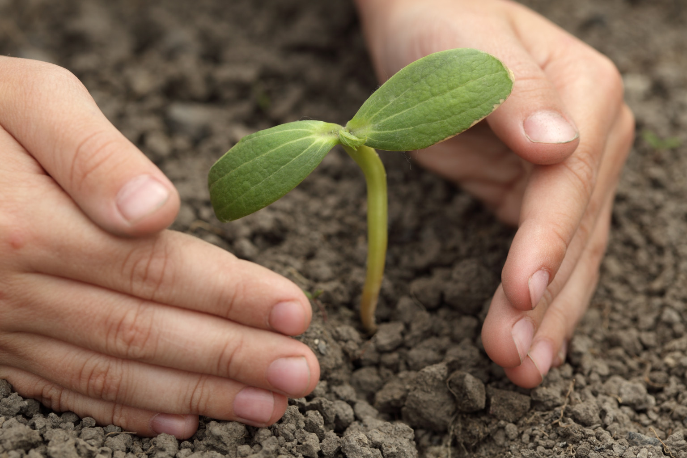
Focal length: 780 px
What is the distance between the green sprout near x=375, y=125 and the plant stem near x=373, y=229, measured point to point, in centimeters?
Approximately 2.9 centimeters.
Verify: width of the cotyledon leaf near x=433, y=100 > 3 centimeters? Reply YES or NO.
NO.
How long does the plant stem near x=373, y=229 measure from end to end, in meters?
Approximately 0.043 meters.
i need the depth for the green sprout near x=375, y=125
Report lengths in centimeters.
Approximately 16.6 centimeters.
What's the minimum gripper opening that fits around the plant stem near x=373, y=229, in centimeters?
Approximately 0.5 centimeters.
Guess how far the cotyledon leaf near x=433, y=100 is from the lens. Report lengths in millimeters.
Approximately 160 millimeters.
